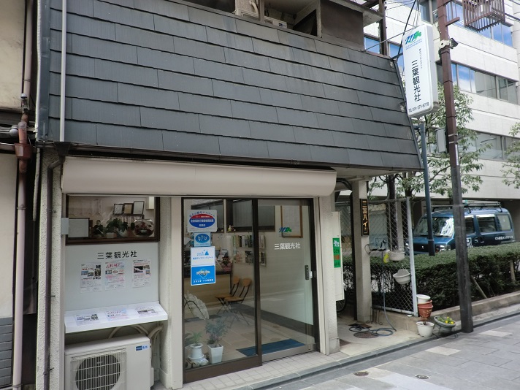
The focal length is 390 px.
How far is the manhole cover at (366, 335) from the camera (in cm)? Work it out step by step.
Opposite edges: (353, 335), (377, 335)
Actual size ≈ 34.6 cm
Apparent size = 377 - 353 = 24 px
Depth = focal length * actual size / apparent size = 390 * 34.6 / 24 = 562.2 cm
